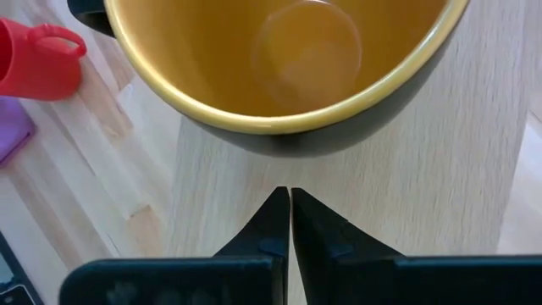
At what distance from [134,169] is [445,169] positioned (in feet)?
1.12

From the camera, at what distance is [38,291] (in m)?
0.39

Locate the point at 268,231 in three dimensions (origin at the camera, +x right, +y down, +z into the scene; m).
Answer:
(-0.001, 0.020, 0.069)

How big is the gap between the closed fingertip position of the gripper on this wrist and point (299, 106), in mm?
56

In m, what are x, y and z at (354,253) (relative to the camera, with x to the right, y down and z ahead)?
(0.018, 0.022, 0.060)

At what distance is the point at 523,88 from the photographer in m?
0.14

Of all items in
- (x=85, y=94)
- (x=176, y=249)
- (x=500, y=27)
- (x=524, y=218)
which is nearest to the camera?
(x=500, y=27)

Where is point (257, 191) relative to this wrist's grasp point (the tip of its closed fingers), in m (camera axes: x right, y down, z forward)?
(-0.020, 0.005, 0.064)

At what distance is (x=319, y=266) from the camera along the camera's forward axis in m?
0.07

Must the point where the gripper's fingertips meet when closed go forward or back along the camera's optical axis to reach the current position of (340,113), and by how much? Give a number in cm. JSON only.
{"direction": "back", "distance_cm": 5.4}

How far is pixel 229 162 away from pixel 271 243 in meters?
0.12

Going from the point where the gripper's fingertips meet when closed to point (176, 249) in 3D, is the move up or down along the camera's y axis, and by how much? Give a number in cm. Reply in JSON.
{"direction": "down", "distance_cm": 4.6}

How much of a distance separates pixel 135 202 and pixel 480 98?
0.37m

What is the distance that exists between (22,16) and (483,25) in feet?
1.73

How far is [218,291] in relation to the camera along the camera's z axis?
3.6 cm

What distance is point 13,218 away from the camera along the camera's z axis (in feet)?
1.30

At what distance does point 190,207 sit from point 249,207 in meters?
0.04

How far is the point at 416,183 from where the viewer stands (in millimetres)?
154

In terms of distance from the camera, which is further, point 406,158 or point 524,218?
point 524,218

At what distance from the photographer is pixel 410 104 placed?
15.2 centimetres

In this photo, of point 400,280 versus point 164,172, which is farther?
point 164,172

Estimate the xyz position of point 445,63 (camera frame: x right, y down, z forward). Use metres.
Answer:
(0.095, -0.049, 0.148)

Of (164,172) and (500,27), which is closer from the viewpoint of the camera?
(500,27)

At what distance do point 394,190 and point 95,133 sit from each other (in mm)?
371

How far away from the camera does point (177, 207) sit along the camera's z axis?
18.5cm

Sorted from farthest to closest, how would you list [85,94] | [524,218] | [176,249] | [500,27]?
[85,94]
[524,218]
[176,249]
[500,27]

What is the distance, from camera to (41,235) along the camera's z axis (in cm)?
38.7
